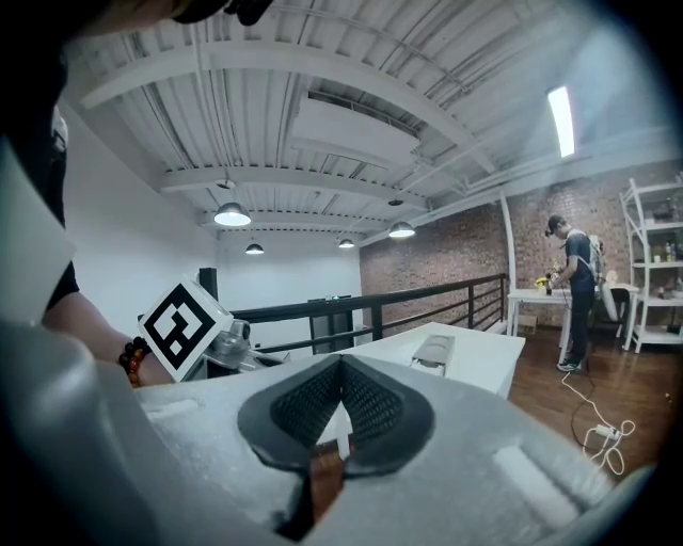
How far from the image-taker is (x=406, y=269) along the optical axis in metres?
4.527

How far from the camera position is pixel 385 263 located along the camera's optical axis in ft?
17.695

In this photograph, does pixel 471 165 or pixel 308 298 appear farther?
pixel 308 298

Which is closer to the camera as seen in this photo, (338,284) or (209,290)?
(209,290)

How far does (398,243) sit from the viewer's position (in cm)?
477.7

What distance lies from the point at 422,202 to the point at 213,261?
606.7 cm

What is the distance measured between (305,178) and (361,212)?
2.281 meters

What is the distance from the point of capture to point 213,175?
1796mm

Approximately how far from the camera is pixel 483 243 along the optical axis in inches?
99.01

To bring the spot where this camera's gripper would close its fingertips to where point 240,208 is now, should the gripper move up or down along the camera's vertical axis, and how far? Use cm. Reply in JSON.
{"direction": "up", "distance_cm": 88.4}

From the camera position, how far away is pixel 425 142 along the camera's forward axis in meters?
1.743

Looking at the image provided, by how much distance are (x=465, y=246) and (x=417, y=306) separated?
1915 millimetres

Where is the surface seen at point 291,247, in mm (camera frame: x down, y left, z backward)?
(-937, 1808, -5416)

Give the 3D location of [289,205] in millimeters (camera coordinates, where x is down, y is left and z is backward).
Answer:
(-1670, 1298, -3586)

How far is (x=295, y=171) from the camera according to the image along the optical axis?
229.9 centimetres

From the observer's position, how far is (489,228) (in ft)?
7.810

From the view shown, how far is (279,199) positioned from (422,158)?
291.7cm

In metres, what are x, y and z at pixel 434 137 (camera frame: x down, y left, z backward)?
(-1.870, -1.229, -1.619)

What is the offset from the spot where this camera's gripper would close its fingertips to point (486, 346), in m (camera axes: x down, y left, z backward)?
(0.265, -0.640, -0.442)

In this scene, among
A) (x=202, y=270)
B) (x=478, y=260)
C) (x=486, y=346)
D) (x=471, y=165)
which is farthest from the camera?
(x=478, y=260)

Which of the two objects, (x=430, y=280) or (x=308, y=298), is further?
(x=308, y=298)

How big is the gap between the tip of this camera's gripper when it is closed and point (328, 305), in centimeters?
78.7

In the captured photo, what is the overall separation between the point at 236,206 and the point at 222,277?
4.006 m

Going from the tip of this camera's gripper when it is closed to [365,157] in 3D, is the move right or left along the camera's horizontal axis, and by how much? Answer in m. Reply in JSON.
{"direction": "right", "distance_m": 0.284}

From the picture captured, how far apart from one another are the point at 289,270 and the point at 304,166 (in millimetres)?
3691

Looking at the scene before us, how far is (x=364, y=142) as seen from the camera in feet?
4.967

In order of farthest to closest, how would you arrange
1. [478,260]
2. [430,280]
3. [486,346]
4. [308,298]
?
[308,298], [430,280], [478,260], [486,346]
